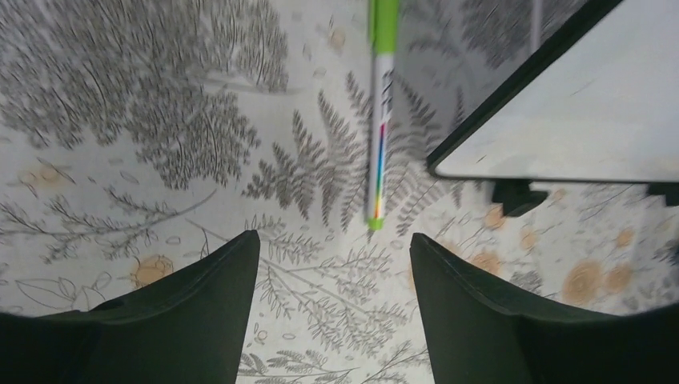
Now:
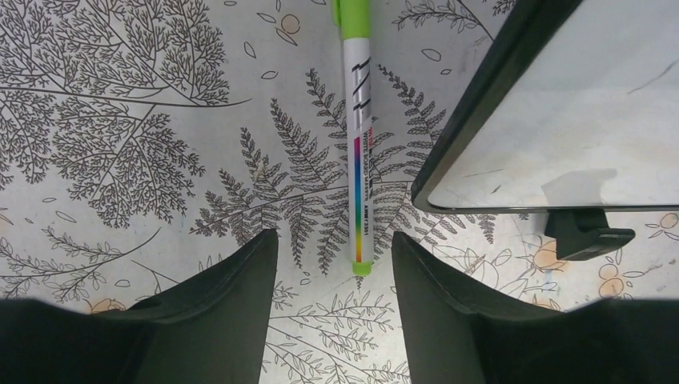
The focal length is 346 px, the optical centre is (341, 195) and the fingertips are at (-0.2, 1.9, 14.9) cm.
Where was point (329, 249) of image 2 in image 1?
[350, 210]
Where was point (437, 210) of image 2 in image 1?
[433, 178]
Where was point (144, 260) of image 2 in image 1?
[197, 219]
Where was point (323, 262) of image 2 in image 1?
[345, 221]
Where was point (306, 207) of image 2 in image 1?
[335, 177]
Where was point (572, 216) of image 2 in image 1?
[514, 184]
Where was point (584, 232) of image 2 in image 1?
[520, 194]
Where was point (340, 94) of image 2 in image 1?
[368, 92]
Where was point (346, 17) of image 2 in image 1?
[381, 37]
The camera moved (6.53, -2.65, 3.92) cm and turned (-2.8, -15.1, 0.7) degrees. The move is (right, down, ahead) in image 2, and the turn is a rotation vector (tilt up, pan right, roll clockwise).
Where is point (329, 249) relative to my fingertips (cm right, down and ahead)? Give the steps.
Match in image 1: (350, 210)
Lens distortion: small
Corrected for the turn = (350, 210) rotated by (2.8, 15.1, -0.7) degrees = (444, 193)
Shift in x = 444 − 329 = 115 px
Pixels from centre = 444 − 341 = 103 px
Depth = (focal length × move right − pixels from centre × move ahead) / shift = (346 × 6.53 − 103 × 3.92) / 115 = (2259.38 − 403.76) / 115 = 1855.62 / 115 = 16.1 cm
Right of the camera = (x − centre x) × depth / focal length = (329 − 341) × 16.1 / 346 = -0.6 cm
Down from the camera = (y − centre y) × depth / focal length = (249 − 195) × 16.1 / 346 = 2.5 cm
From the fingertips = (right, down, depth) − fingertips = (-0.6, 2.5, 16.1) − (-0.2, 1.9, 14.9) = (-0.4, 0.6, 1.2) cm
Between the fingers? maybe
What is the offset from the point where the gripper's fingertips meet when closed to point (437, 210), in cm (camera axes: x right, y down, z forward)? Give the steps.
Match in image 1: (433, 178)
Lens distortion: small
Corrected for the turn = (433, 178) rotated by (2.8, 15.1, -0.7) degrees = (541, 156)
Shift in x = 541 − 437 = 104 px
Pixels from centre = 541 − 341 = 200 px
Depth = (focal length × move right − pixels from centre × move ahead) / shift = (346 × 6.53 − 200 × 3.92) / 104 = (2259.38 − 784) / 104 = 1475.38 / 104 = 14.2 cm
Right of the camera = (x − centre x) × depth / focal length = (437 − 341) × 14.2 / 346 = 3.9 cm
Down from the camera = (y − centre y) × depth / focal length = (210 − 195) × 14.2 / 346 = 0.6 cm
From the fingertips = (right, down, depth) − fingertips = (3.9, 0.6, 14.2) − (-0.2, 1.9, 14.9) = (4.1, -1.3, -0.7) cm
Between the fingers? maybe
